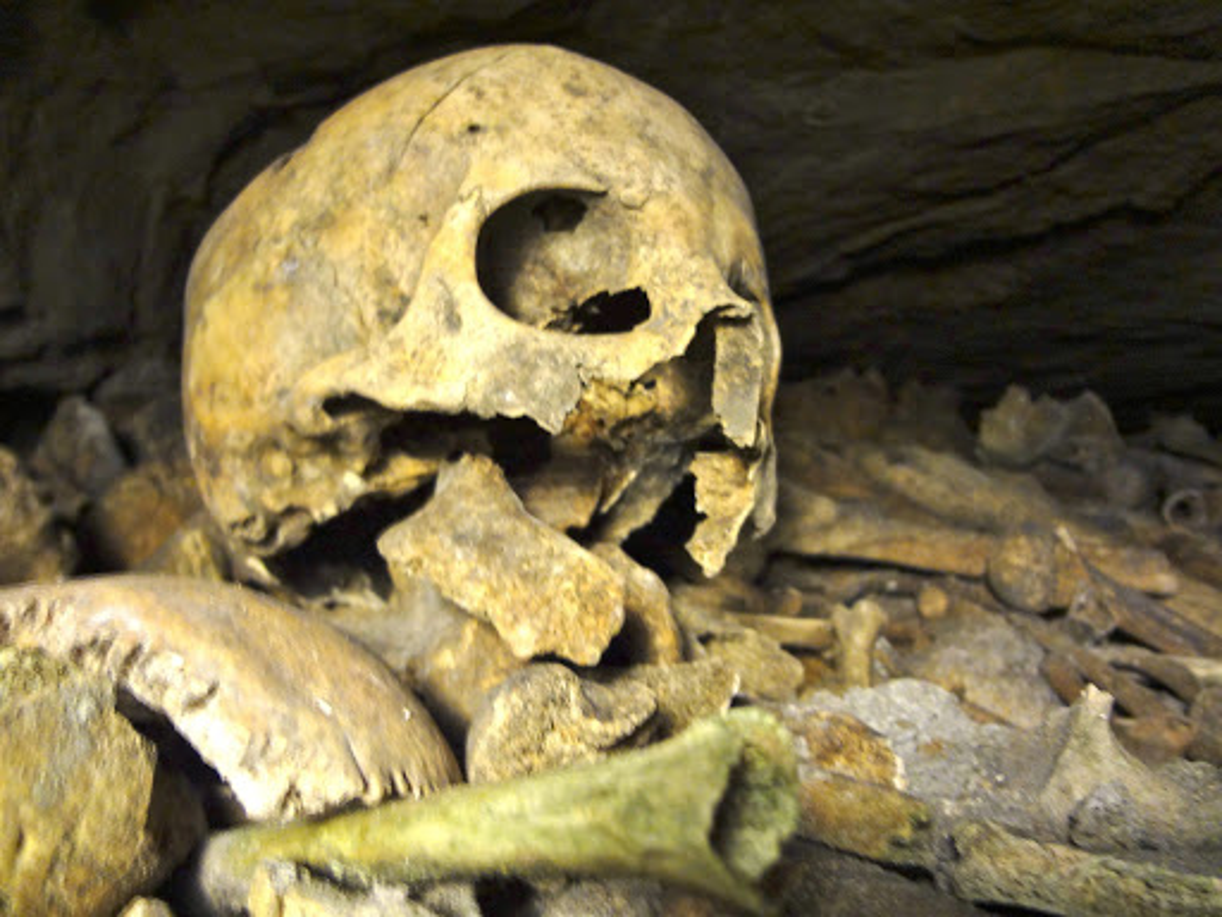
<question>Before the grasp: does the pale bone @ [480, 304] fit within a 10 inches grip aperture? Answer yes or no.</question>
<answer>Yes.</answer>
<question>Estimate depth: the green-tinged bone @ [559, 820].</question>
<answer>Approximately 10.4 inches.</answer>
